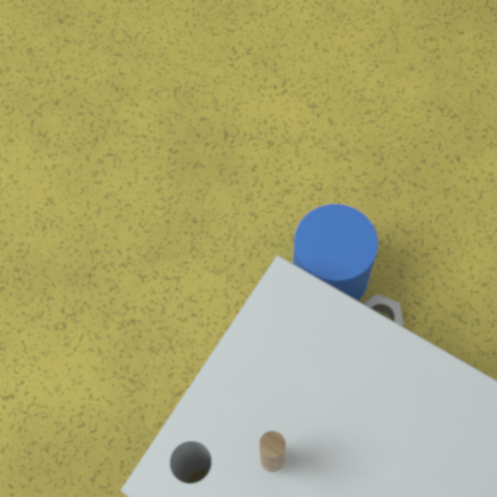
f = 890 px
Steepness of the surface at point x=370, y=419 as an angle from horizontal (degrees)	0
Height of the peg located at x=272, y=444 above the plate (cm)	3.3
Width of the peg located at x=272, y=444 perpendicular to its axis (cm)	0.9
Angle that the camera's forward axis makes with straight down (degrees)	23
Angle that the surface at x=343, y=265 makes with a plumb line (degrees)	90
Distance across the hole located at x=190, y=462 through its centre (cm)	1.6
